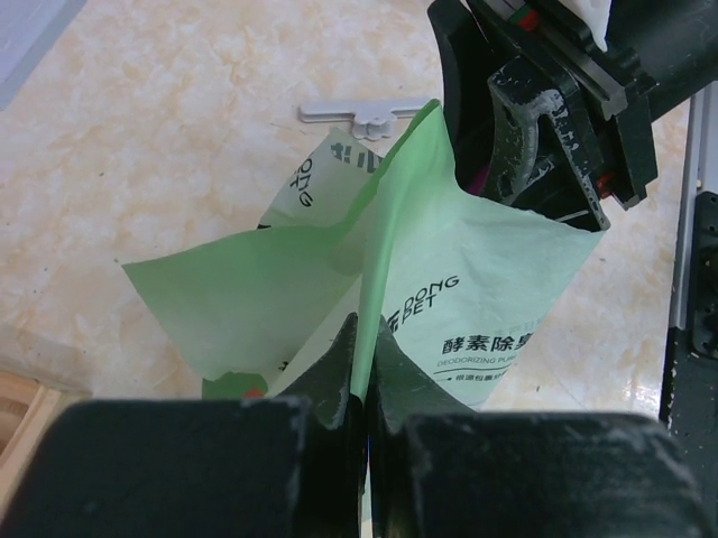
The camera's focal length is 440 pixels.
From the look of it, the surface at (500,149) is 15.8 cm from the camera.
Comparing the surface at (416,33) and the surface at (85,172), the more distant object is the surface at (416,33).
Of the surface at (249,156) and the surface at (469,83), the lower depth value goes to the surface at (469,83).
